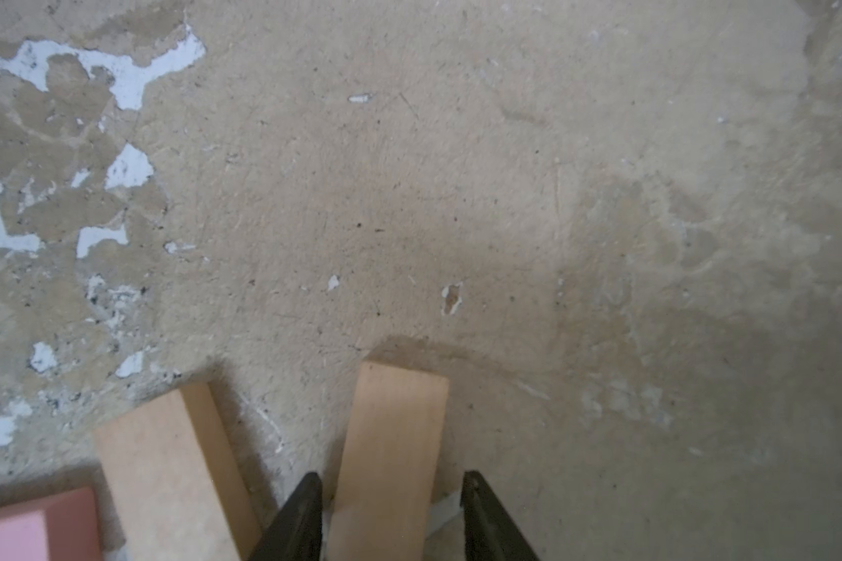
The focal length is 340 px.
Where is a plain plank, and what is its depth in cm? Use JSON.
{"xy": [395, 417], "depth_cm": 9.0}
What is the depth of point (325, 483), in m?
0.102
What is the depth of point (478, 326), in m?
0.108
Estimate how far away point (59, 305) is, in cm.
10.5
